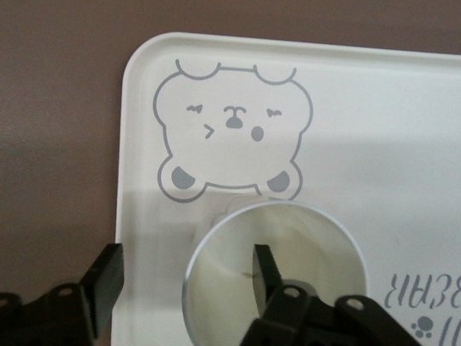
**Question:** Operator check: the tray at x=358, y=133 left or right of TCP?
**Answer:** Right

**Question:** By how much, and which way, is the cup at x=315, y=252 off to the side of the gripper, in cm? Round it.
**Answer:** Right 7 centimeters

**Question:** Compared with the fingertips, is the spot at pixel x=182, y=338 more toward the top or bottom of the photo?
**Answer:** Bottom

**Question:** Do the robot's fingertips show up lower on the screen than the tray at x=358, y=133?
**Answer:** Yes

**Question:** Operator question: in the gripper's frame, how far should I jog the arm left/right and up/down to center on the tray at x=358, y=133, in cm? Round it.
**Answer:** Right 11 centimeters and up 7 centimeters

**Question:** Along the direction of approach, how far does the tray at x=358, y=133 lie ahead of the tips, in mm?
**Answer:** 62 millimeters

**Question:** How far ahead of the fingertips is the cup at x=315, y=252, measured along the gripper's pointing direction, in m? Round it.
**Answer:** 0.01 meters

